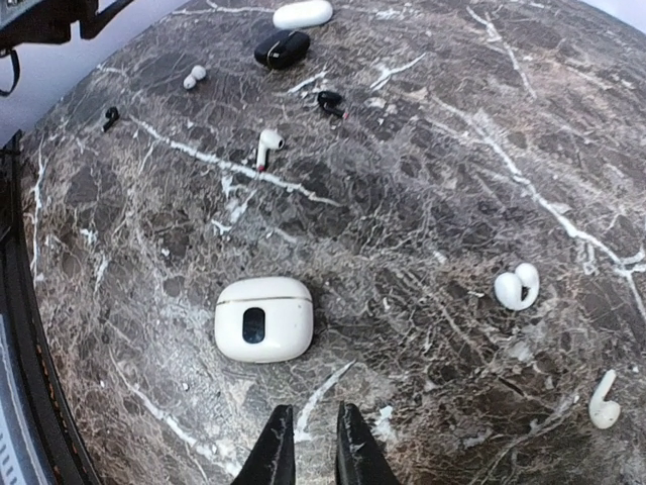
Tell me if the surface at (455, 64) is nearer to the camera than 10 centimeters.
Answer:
no
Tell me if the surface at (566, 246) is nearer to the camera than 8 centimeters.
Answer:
no
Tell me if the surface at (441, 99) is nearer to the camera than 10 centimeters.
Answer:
no
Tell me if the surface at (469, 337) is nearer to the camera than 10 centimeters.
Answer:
no
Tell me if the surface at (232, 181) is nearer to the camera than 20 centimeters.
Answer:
no
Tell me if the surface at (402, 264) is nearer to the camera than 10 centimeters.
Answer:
no
